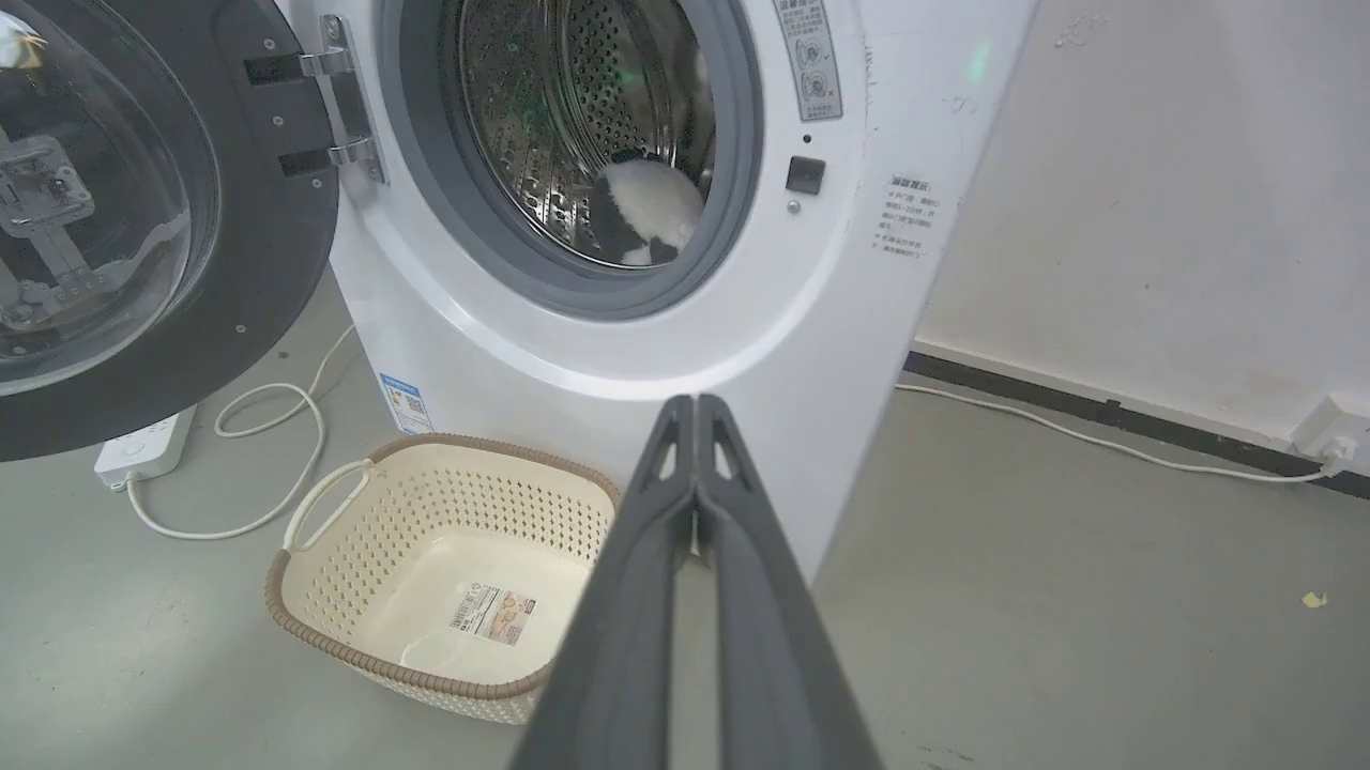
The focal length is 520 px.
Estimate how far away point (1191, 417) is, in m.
0.79
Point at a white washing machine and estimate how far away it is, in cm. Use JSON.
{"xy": [197, 113], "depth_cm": 37.7}
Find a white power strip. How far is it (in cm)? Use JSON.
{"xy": [140, 456], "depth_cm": 70.7}
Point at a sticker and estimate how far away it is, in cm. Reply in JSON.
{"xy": [492, 616], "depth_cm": 58.2}
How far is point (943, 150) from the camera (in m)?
0.28
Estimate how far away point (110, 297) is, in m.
0.36
